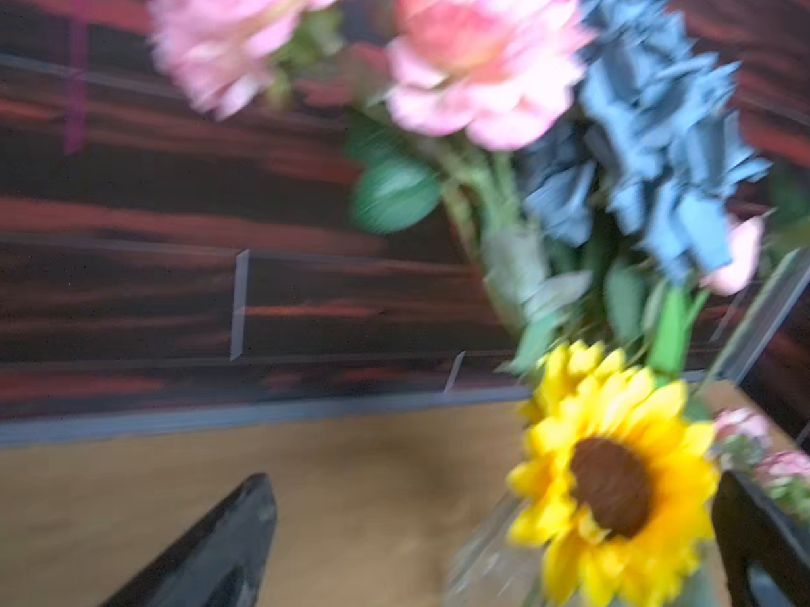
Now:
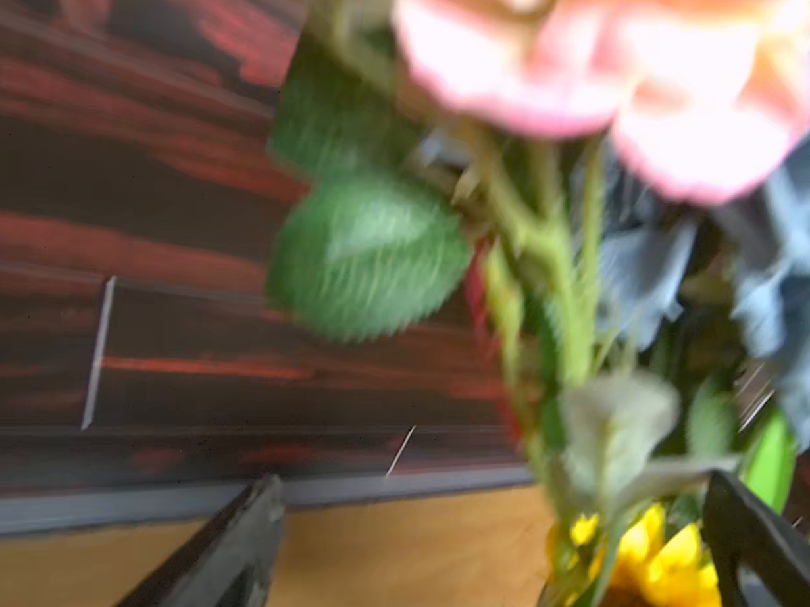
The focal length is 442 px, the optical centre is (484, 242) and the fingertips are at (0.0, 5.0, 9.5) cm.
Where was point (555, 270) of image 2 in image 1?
[480, 192]
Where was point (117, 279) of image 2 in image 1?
[247, 251]
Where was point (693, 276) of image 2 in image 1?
[594, 192]
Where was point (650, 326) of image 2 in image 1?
[577, 227]
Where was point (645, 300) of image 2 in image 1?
[563, 209]
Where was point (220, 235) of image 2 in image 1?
[307, 213]
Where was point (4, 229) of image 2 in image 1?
[180, 225]
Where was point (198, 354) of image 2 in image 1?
[302, 301]
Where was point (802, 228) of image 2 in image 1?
[638, 154]
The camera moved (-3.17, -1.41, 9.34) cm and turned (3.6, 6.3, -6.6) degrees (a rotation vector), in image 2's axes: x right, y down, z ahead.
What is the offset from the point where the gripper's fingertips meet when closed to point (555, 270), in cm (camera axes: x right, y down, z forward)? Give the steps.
Match in image 1: (480, 192)
Lens distortion: small
Corrected for the turn = (480, 192) rotated by (-3.6, -6.3, 6.6) degrees = (436, 217)
Shift in x = 436 − 555 = -119 px
Pixels from centre = 436 − 484 = -48 px
Depth = (focal length × move right − pixels from centre × move ahead) / shift = (442 × (-3.17) − (-48) × 9.34) / (-119) = (-1401.14 − (-448.32)) / (-119) = -952.82 / (-119) = 8.0 cm
Right of the camera = (x − centre x) × depth / focal length = (555 − 484) × 8.0 / 442 = 1.3 cm
Down from the camera = (y − centre y) × depth / focal length = (270 − 242) × 8.0 / 442 = 0.5 cm
From the fingertips = (right, down, depth) − fingertips = (1.3, 0.5, 8.0) − (0.0, 5.0, 9.5) = (1.3, -4.5, -1.5) cm
If I closed now, would that point be between the fingertips? no
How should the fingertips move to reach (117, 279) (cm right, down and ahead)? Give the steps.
Match in image 1: (247, 251)
Lens distortion: small
Corrected for the turn = (247, 251) rotated by (-3.6, -6.3, 6.6) degrees = (179, 248)
Shift in x = 179 − 117 = 62 px
Pixels from centre = 179 − 484 = -305 px
Depth = (focal length × move right − pixels from centre × move ahead) / shift = (442 × (-3.17) − (-305) × 9.34) / 62 = (-1401.14 − (-2848.7)) / 62 = 1447.56 / 62 = 23.3 cm
Right of the camera ≈ -19.4 cm
Down from the camera ≈ 1.8 cm
From the fingertips = (right, down, depth) − fingertips = (-19.4, 1.8, 23.3) − (0.0, 5.0, 9.5) = (-19.4, -3.2, 13.8) cm
If I closed now, would that point be between the fingertips? no
